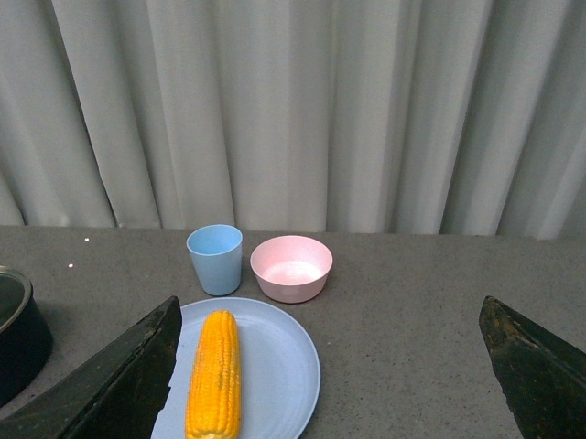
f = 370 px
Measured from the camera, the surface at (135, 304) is 51 cm away.
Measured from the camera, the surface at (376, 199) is 64 cm away.
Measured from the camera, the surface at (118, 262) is 60 cm away.
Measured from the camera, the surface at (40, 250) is 63 cm away.
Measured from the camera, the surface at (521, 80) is 53 cm away.
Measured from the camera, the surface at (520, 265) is 58 cm away.
